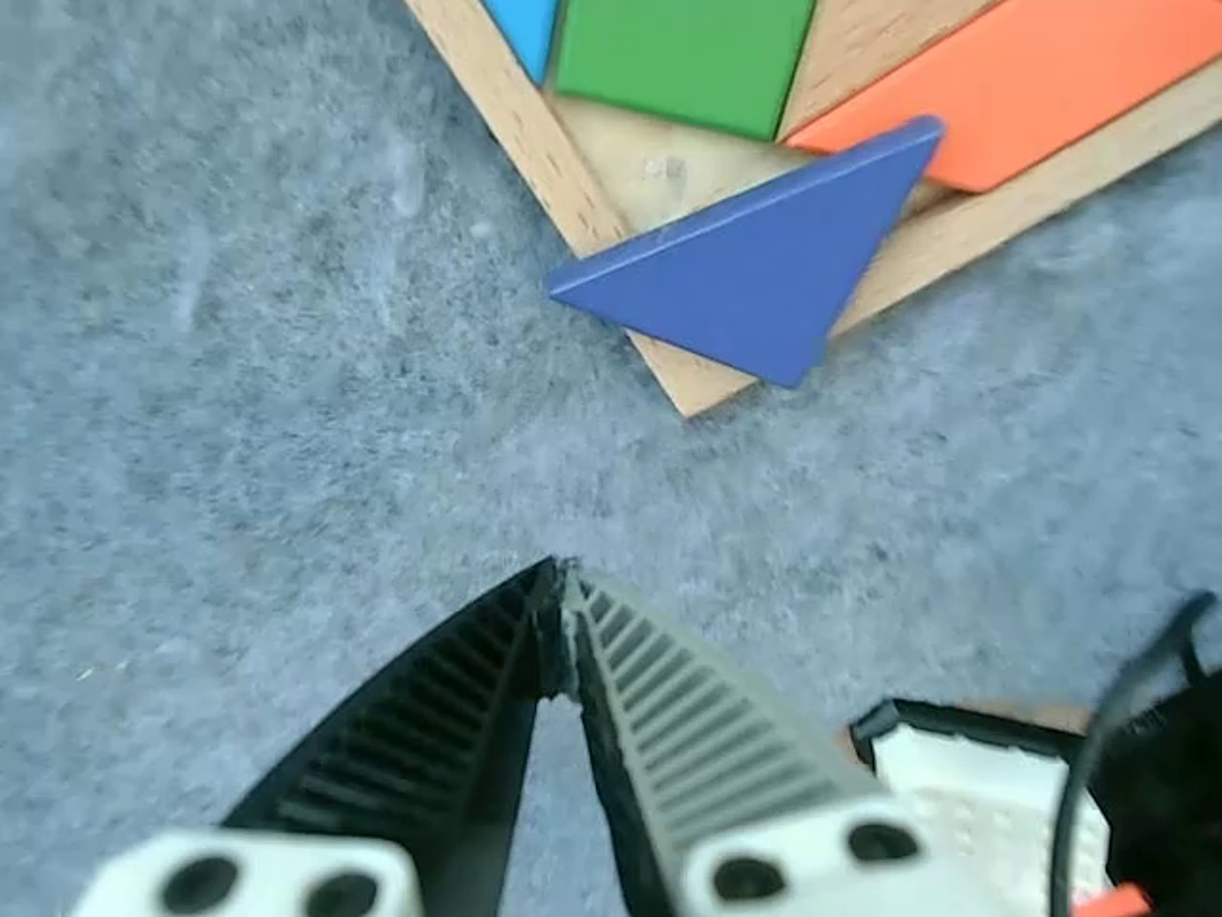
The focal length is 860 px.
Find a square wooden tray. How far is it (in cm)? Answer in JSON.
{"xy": [613, 172], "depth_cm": 14.3}
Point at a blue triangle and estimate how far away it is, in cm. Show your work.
Location: (749, 281)
Edge pixels: (740, 196), (810, 366)
Size in pixels = sqrt((810 - 740)**2 + (366 - 196)**2) = 184 px
True size ~ 3.2 cm
Distance = focal length * true size / size in pixels = 860 * 3.2 / 184 = 15.0 cm
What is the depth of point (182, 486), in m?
0.174
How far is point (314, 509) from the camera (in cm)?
17.7
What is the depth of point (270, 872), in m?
0.071
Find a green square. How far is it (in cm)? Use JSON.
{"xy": [701, 62], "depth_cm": 13.0}
